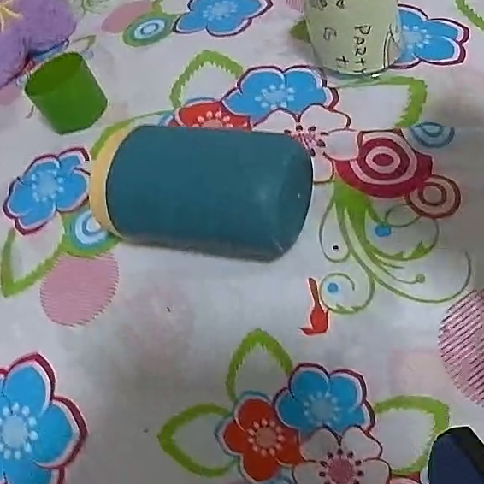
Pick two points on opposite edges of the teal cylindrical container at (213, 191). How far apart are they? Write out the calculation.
Real size: about 6.5 cm
Edge pixels: (193, 250), (207, 128)
Size in pixels = sqrt((207 - 193)^2 + (250 - 128)^2) = 123 px
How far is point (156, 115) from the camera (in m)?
0.370
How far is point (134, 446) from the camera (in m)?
0.252
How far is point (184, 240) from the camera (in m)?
0.275
